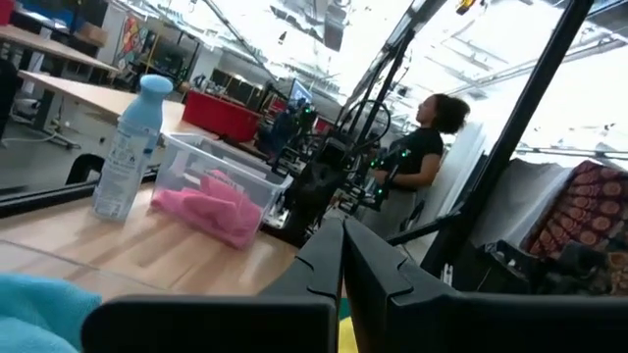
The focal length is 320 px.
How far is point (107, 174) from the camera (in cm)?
49.6
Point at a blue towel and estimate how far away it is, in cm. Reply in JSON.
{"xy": [46, 307], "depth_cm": 20.9}
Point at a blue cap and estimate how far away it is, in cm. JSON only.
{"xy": [155, 83], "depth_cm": 50.0}
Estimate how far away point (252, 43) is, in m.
5.271
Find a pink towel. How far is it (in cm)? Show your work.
Position in the image: (217, 209)
Opposite edges: (199, 227), (225, 175)
Span in pixels = √((225 − 199)² + (227 − 175)²) = 58 px
Real span ≈ 11.9 cm
Distance = focal length × real span ÷ span in pixels = 320 × 11.9 ÷ 58 = 65.7 cm
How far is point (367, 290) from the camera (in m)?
0.074
